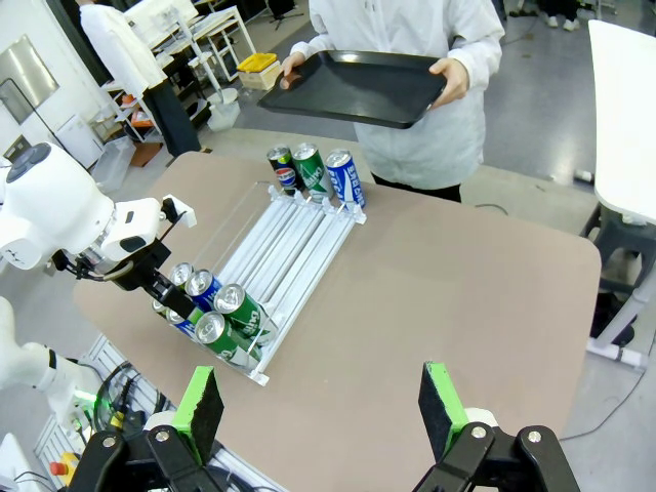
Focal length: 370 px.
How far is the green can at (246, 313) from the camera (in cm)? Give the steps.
Actual size ≈ 5.1 cm
Edges: (234, 326), (258, 303)
Size in the image = sqrt((258 - 234)^2 + (326 - 303)^2) = 33 px
Distance from the camera = focal length * actual size / size in the image = 370 * 5.1 / 33 = 57.2 cm
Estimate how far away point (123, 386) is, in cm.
83.0
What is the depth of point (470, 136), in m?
0.80
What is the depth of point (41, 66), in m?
2.83
